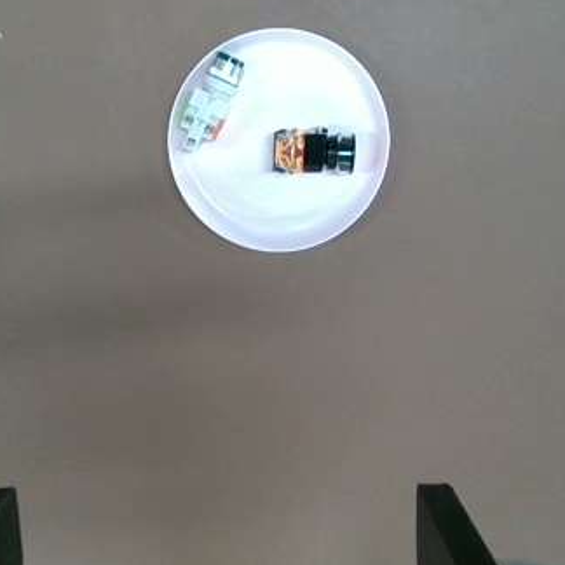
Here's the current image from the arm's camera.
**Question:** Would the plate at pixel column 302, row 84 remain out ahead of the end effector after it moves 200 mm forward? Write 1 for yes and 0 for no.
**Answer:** 1

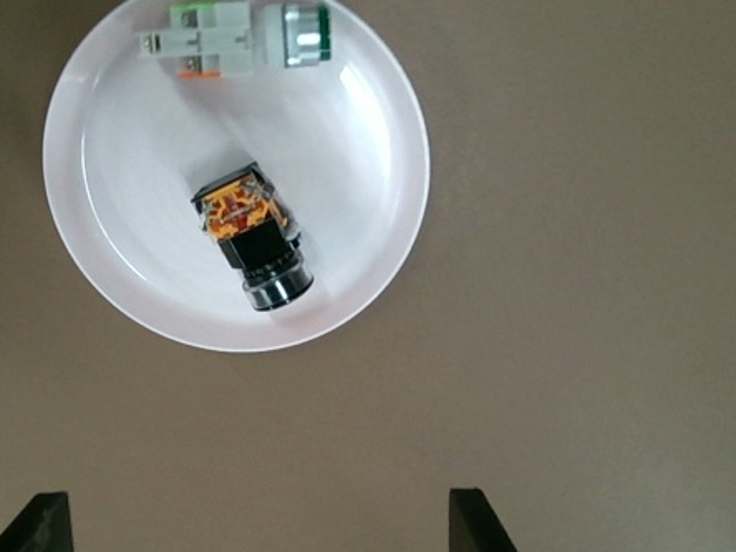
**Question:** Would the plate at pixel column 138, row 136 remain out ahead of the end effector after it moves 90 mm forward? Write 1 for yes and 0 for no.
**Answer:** 1

